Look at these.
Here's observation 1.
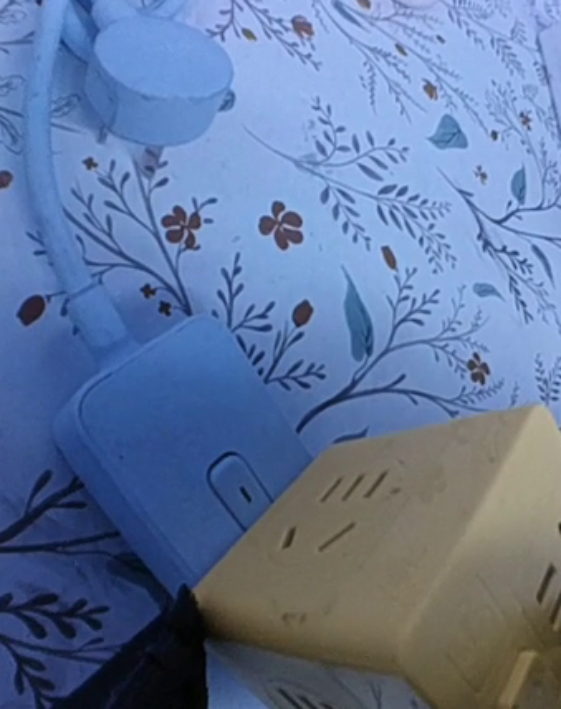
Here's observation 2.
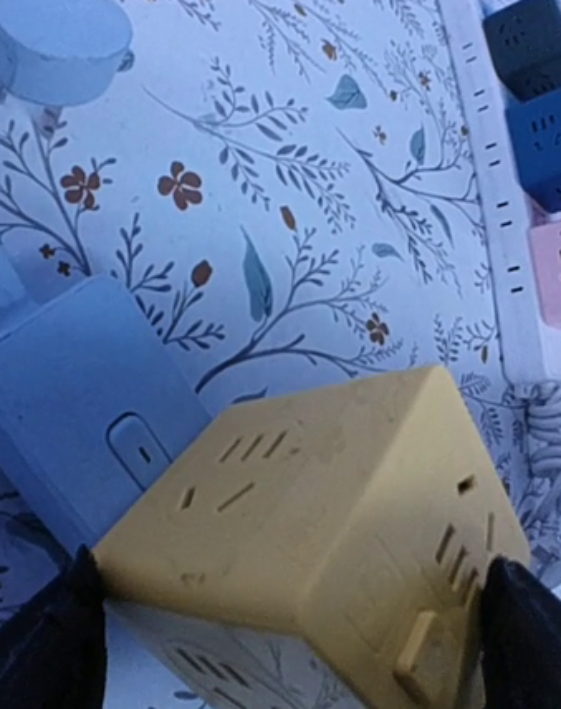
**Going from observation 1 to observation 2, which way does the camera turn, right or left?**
right

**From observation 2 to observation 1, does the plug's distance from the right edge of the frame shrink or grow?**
shrink

